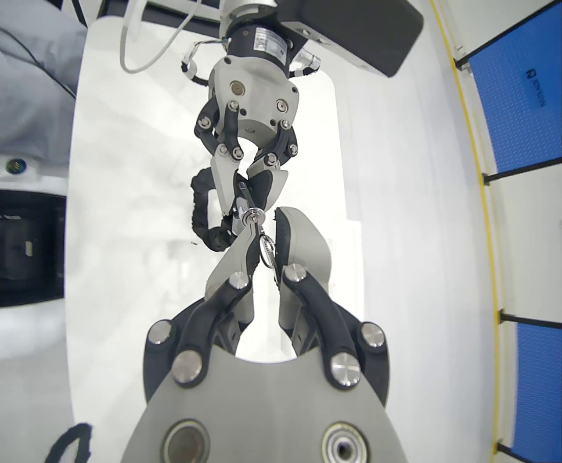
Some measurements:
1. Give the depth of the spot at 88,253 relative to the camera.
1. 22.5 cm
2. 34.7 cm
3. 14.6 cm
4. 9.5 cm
2
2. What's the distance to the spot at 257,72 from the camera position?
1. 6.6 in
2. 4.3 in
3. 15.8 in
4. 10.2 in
1
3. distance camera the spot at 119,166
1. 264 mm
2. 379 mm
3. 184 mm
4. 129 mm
2
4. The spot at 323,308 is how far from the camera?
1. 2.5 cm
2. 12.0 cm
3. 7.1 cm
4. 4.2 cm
3
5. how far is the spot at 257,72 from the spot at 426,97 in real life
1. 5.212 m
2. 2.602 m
2
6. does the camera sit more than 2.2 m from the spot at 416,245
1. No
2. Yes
1
